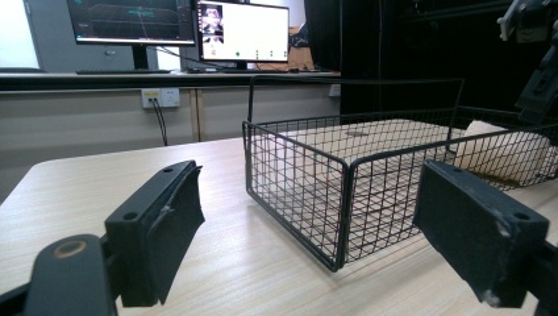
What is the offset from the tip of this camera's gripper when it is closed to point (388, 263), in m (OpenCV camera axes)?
(0.071, 0.070, 0.095)

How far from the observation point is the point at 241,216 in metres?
0.277

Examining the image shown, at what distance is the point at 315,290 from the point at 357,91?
1.184m

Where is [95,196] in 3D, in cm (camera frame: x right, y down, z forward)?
(-20.6, 4.3, 31.8)

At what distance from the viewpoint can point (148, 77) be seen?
0.916 m

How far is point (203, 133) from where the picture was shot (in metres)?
1.083

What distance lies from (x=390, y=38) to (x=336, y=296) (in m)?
1.178

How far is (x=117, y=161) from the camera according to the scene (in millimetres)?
426

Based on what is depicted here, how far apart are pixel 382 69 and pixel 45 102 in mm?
1186

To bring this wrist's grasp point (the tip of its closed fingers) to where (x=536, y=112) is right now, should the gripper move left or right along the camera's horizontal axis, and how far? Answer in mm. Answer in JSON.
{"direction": "right", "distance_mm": 258}

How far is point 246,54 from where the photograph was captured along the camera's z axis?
1070mm

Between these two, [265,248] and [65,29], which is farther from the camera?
[65,29]

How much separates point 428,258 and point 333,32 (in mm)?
1248

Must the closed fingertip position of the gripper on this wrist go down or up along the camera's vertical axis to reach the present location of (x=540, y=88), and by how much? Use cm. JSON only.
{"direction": "up", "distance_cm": 7.9}

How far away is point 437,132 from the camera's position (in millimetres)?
614

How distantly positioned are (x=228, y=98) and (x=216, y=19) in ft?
0.905

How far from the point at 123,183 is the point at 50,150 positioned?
740mm

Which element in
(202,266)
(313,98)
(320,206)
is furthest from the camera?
(313,98)

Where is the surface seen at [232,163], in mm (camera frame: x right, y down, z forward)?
(-69, 8, 423)

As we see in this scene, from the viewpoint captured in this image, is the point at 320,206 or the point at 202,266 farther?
the point at 320,206

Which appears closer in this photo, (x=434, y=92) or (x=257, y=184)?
(x=257, y=184)

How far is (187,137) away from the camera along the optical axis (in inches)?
41.70

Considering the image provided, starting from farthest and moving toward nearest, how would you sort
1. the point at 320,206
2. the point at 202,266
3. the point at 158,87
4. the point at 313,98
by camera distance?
1. the point at 313,98
2. the point at 158,87
3. the point at 320,206
4. the point at 202,266

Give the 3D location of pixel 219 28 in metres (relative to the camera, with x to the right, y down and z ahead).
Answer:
(-0.211, -0.457, 1.002)

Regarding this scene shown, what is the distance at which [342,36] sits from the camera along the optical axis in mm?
1257

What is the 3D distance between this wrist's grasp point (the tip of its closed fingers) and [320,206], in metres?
0.190

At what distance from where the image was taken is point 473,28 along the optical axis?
35.13 inches
